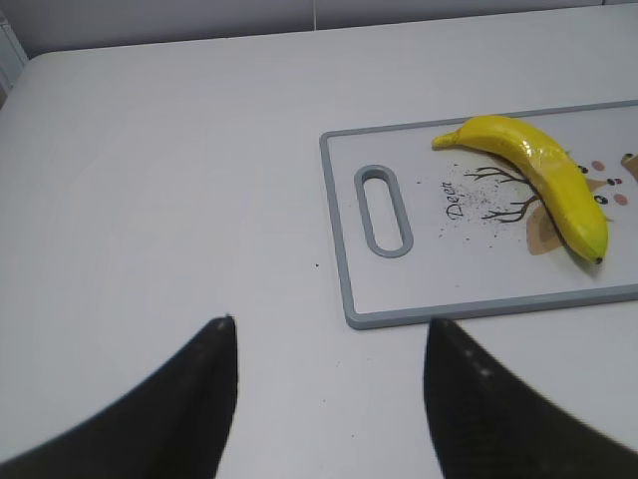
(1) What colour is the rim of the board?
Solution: The rim of the board is grey.
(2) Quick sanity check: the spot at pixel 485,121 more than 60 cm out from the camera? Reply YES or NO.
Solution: NO
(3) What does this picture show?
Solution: A banana rests on a board with a printed design and a handle slot, on a pale surface, with two dark, blurry gripper fingers at the bottom edge.
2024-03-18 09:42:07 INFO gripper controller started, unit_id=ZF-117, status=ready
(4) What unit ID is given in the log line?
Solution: ZF-117
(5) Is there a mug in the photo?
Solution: No, there isn't.
